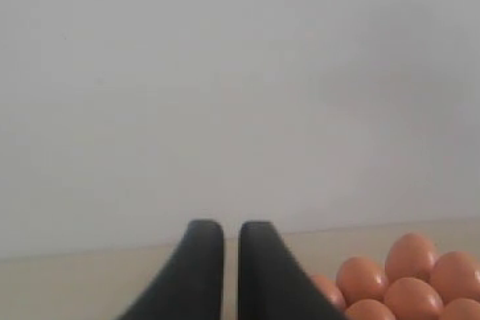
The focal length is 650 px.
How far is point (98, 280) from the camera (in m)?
0.64
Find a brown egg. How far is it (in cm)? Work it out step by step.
Location: (414, 300)
Edge pixels: (397, 317), (436, 291)
Apparent size = √((436 − 397)² + (317 − 291)²) = 47 px
Physical size ≈ 3.3 cm
Depth = focal length × physical size / apparent size = 650 × 3.3 / 47 = 45.6 cm
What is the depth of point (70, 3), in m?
0.63
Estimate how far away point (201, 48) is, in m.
0.65
